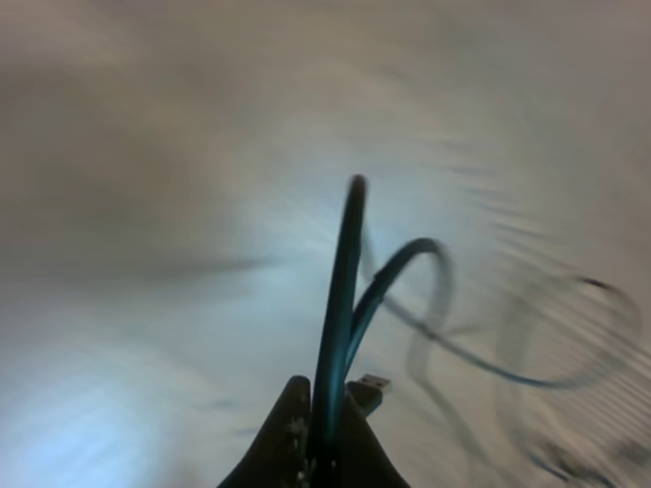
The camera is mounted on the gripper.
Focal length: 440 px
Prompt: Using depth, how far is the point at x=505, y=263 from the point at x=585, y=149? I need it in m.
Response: 0.134

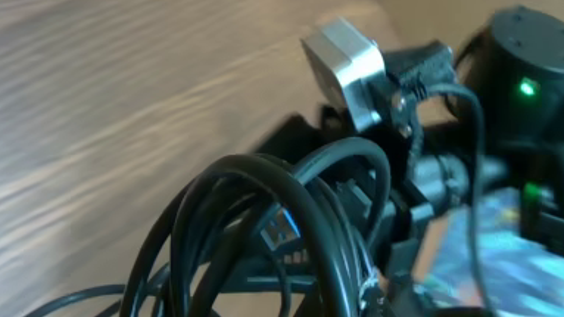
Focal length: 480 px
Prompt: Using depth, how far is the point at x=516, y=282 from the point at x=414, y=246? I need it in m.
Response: 1.005

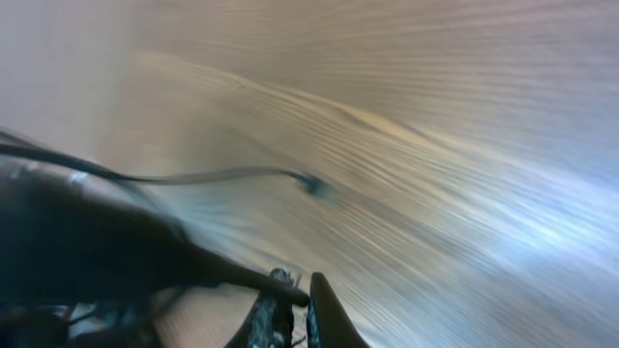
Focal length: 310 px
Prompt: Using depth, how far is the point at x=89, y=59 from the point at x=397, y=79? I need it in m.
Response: 0.781

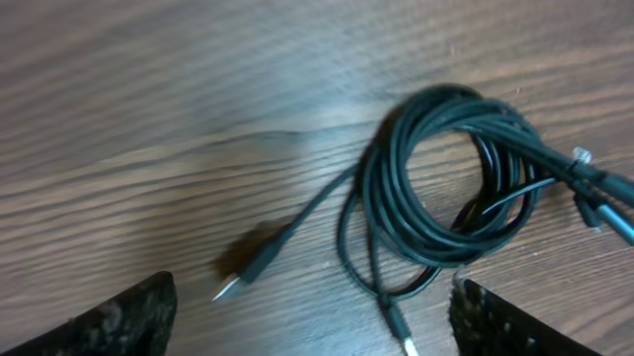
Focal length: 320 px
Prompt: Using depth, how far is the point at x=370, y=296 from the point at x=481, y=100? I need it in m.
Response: 0.122

